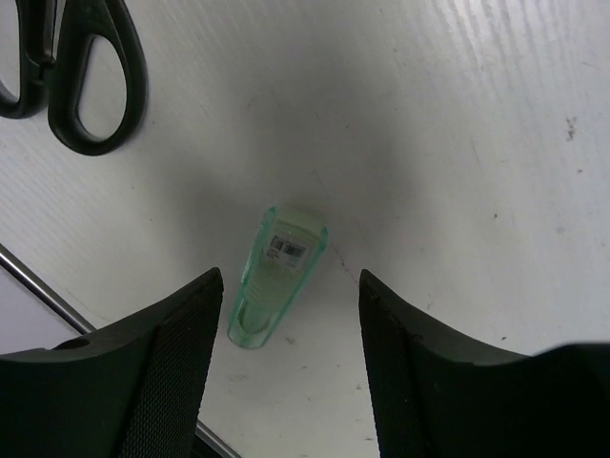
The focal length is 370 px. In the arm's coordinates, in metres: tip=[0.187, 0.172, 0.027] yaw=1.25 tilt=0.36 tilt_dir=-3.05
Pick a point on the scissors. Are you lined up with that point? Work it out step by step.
Scissors: at (50, 80)
Going straight down, the gripper lands at: (291, 270)
Error right in the picture ≈ -0.084 m
Error up in the picture ≈ 0.070 m
Picture right, in the arm's axes = (cos(yaw), sin(yaw)) = (cos(1.25), sin(1.25)) = (0.315, 0.949)
Picture up, in the arm's axes = (-sin(yaw), cos(yaw)) = (-0.949, 0.315)
Move = error right · picture right + error up · picture up = -0.084 · (0.315, 0.949) + 0.070 · (-0.949, 0.315) = (-0.093, -0.058) m
Goal = tip + move = (0.187, 0.172) + (-0.093, -0.058) = (0.094, 0.114) m
Length of the move = √((-0.093)² + (-0.058)²) = 0.110 m
Lined up (within 0.02 m)? 0.110 ≥ 0.02, so no
